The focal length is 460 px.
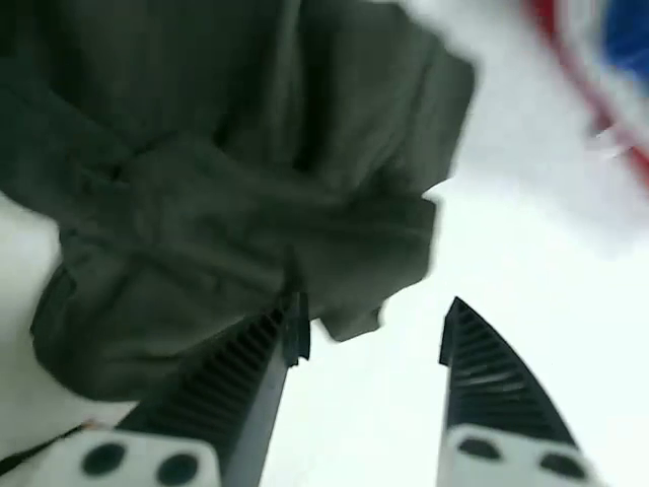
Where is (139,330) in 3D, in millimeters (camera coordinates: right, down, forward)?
(-82, 36, 191)

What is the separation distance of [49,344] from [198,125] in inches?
4.37

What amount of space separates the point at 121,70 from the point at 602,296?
10.00 inches

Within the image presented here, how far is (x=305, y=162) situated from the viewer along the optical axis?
0.203 m

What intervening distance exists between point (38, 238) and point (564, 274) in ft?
0.807

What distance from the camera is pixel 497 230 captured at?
227 millimetres

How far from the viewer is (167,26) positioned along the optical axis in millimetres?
180

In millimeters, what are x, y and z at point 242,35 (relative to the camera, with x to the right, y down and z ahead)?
(-38, -85, 186)

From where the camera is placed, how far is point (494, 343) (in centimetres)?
10.5

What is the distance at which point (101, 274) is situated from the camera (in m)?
0.190

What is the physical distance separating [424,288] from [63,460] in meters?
0.177

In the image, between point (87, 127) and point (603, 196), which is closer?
point (87, 127)

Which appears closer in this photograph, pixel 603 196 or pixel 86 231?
pixel 86 231

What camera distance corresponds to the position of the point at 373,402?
0.229m

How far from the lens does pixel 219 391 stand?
9.3 centimetres

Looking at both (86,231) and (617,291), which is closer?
(86,231)

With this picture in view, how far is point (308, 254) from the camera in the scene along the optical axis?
200mm

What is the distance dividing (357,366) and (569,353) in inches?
4.62

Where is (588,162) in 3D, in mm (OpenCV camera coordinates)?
(127, -41, 230)

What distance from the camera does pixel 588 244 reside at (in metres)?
0.238

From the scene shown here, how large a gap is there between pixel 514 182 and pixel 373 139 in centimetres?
7.7
